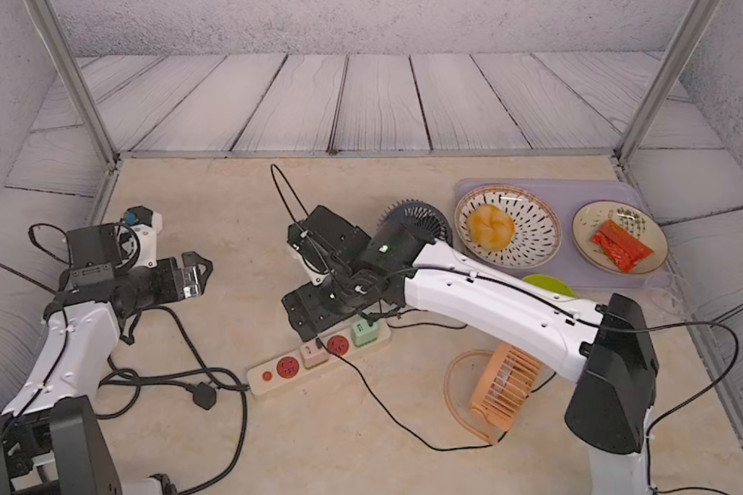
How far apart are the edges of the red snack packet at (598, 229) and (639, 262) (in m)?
0.094
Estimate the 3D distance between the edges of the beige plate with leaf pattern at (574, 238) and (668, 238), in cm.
17.3
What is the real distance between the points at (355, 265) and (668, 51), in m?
0.872
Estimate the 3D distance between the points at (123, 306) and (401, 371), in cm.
47.2
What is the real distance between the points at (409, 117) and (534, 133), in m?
0.294
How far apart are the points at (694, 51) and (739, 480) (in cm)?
73.6
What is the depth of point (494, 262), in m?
1.016
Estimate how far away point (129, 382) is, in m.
0.890
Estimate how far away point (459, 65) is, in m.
1.094
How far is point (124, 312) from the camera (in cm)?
65.7
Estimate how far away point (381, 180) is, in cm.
120.0
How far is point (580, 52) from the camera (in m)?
1.077
